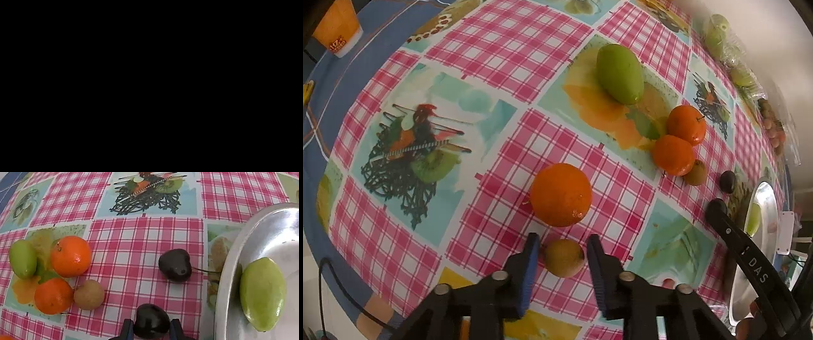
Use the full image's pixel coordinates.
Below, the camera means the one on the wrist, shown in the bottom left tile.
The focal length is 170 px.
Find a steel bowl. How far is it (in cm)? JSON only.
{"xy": [222, 312], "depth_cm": 9.7}
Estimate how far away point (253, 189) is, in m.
0.16
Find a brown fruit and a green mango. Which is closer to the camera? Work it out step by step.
Brown fruit: at (88, 294), depth ≈ 12.9 cm
Green mango: at (262, 295), depth ≈ 9.5 cm
Comparison: 9.5 < 12.9
Closer to the camera: green mango
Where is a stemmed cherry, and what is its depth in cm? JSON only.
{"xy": [175, 265], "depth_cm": 12.7}
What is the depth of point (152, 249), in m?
0.15
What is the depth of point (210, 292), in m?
0.14
